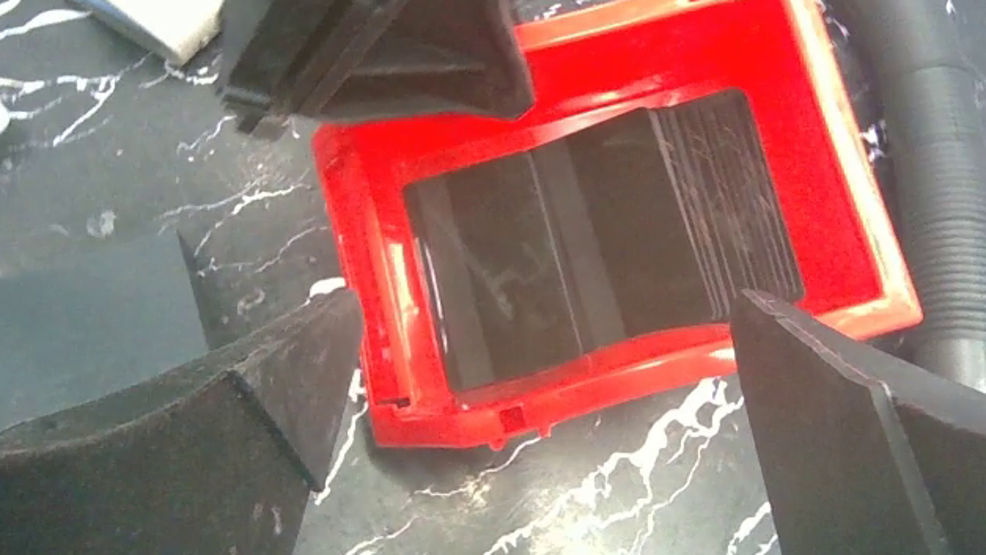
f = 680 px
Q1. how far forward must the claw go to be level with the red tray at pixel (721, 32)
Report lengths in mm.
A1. 116 millimeters

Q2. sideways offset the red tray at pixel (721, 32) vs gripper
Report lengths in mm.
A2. right: 61 millimeters

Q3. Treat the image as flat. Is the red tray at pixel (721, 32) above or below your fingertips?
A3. above

